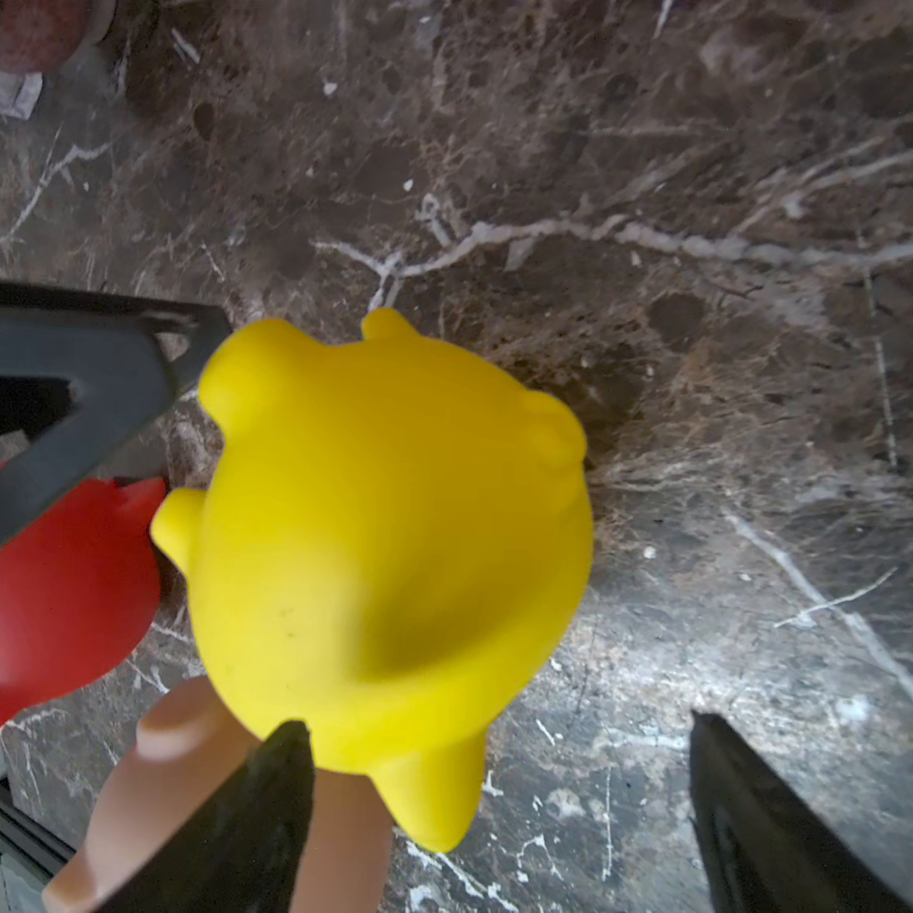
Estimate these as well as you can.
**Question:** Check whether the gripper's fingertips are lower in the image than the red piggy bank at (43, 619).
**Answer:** Yep.

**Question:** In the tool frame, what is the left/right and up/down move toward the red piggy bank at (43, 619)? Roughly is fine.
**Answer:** Left by 22 centimetres, down by 9 centimetres.

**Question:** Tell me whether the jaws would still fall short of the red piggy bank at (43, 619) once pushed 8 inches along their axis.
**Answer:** Nope.

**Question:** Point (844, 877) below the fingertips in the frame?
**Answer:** Yep.

